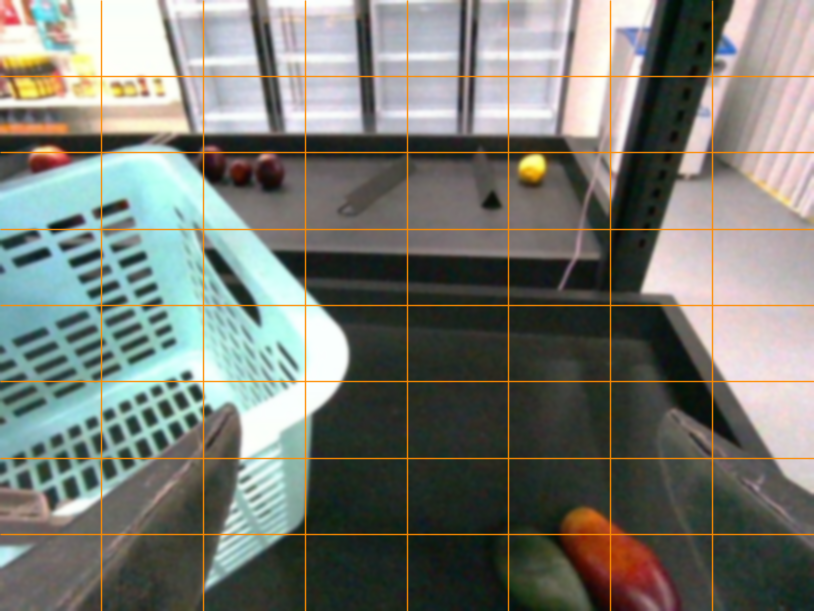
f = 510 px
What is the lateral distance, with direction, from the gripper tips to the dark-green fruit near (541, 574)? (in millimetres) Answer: right by 110 millimetres
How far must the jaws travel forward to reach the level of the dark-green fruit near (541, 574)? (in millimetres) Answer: approximately 194 millimetres
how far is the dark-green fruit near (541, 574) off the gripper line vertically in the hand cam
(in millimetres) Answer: down by 355 millimetres
